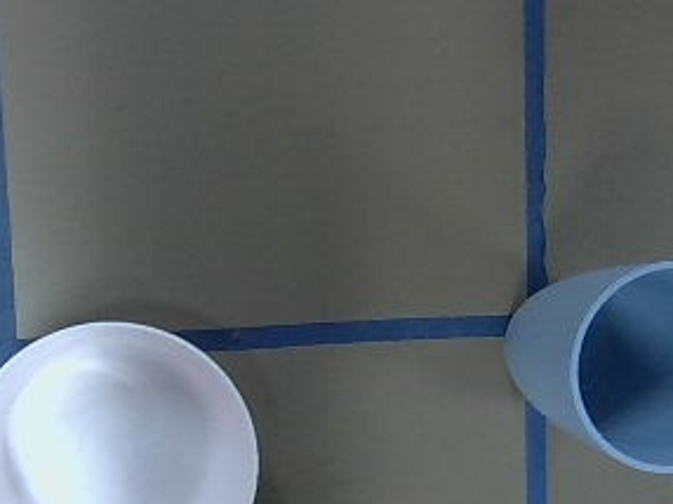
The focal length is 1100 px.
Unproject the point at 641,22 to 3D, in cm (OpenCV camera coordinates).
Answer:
(13.4, -10.1, 51.0)

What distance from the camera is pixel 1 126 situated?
0.465m

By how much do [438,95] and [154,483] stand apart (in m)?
0.213

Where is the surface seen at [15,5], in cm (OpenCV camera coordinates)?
(-13.4, -10.2, 46.3)

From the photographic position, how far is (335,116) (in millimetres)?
489

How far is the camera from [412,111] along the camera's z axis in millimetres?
495

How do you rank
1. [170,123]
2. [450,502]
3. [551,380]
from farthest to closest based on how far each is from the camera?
[450,502] → [170,123] → [551,380]

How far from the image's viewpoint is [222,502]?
468 millimetres

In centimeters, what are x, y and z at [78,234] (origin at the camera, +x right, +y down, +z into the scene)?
(-11.1, -0.8, 47.3)

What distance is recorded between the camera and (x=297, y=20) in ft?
1.586

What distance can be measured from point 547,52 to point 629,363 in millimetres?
144

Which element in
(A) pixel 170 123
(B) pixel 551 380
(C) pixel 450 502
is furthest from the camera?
(C) pixel 450 502

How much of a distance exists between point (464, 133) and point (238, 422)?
0.533 ft

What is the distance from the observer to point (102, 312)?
1.566 ft

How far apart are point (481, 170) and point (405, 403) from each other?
110mm

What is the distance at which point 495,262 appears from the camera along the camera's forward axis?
19.93 inches

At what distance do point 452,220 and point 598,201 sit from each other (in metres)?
0.068

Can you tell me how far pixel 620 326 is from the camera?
1.674 ft

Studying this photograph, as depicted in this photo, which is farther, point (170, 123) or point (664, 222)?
point (664, 222)

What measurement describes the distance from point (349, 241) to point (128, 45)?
0.416 ft

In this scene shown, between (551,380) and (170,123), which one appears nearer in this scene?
(551,380)

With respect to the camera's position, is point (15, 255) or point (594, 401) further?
point (594, 401)

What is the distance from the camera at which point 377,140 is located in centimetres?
49.3
